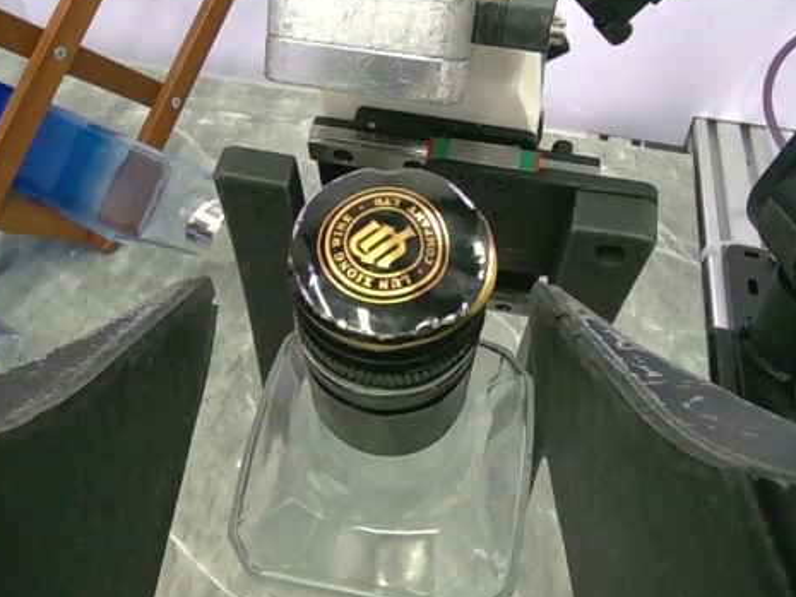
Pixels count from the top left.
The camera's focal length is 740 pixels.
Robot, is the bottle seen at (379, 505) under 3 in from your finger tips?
Yes
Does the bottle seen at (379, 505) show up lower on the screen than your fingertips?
Yes
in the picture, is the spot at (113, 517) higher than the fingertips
No
